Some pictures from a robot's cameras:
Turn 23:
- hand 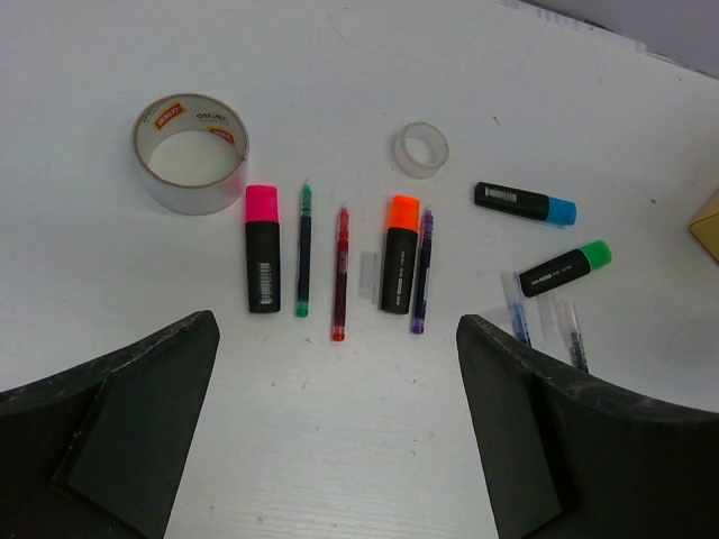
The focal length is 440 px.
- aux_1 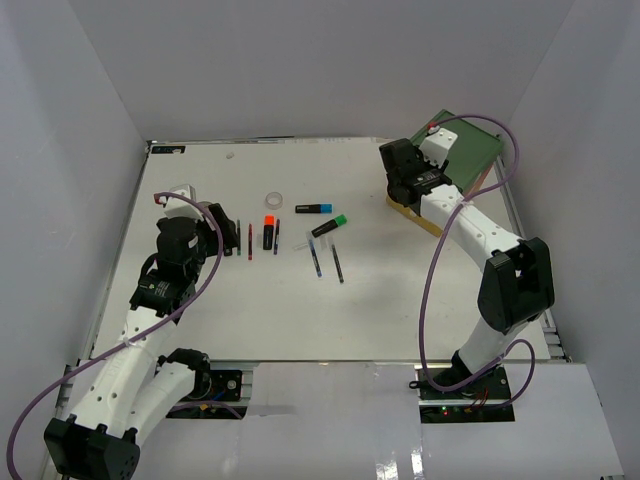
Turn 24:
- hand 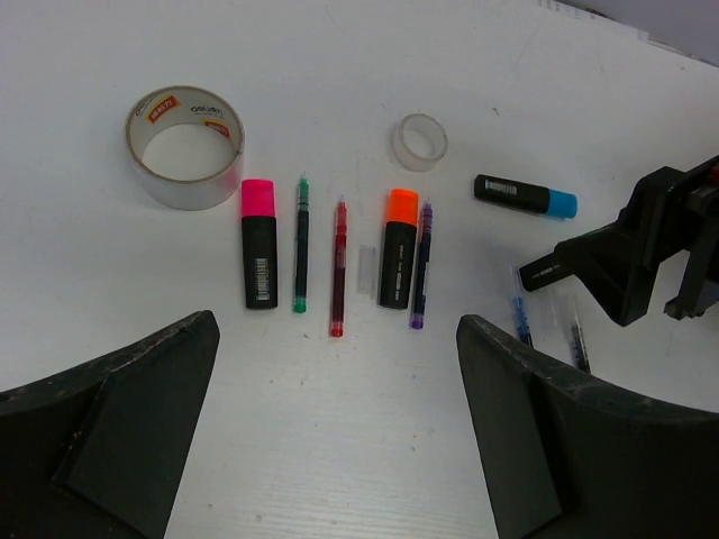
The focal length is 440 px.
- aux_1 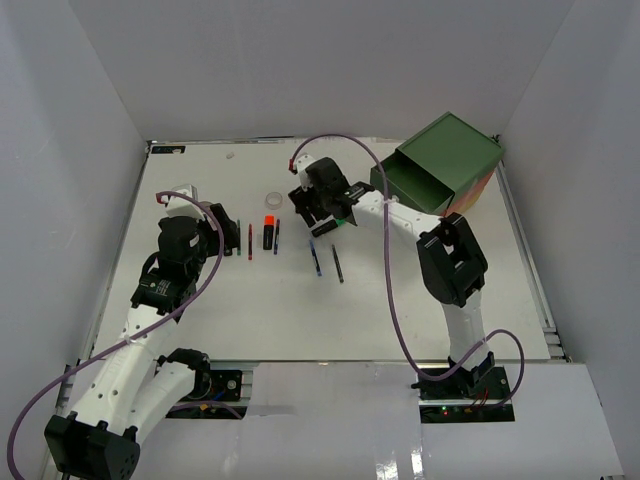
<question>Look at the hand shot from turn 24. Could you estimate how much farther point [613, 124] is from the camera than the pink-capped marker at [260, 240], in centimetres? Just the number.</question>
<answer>15.5</answer>
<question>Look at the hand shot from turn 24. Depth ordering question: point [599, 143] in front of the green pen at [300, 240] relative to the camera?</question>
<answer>nope</answer>
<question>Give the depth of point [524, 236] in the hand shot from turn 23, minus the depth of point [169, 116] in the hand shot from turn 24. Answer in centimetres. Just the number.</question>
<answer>8.1</answer>
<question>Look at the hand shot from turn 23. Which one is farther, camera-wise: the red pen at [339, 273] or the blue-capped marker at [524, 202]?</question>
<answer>blue-capped marker</answer>
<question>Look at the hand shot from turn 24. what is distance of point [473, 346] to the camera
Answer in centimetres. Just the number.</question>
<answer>13.1</answer>
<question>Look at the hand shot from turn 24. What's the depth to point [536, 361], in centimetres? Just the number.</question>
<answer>9.9</answer>
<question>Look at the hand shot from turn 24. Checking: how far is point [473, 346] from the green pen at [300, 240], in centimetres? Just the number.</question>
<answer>24.8</answer>
